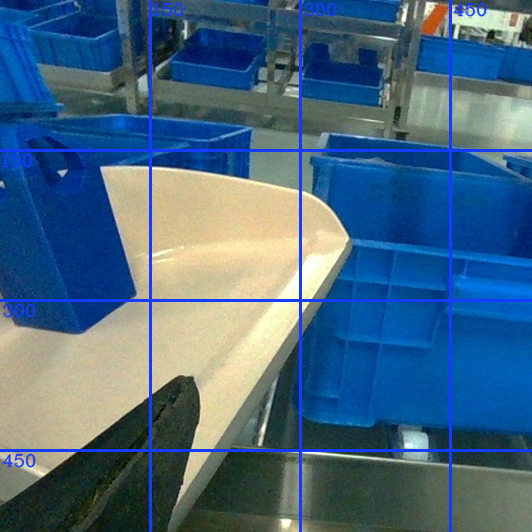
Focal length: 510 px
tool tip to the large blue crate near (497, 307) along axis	25 cm
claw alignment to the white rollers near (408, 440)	Right by 4 cm; down by 25 cm
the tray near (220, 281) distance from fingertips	22 cm
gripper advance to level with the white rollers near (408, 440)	24 cm
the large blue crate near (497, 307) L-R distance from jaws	Right by 10 cm
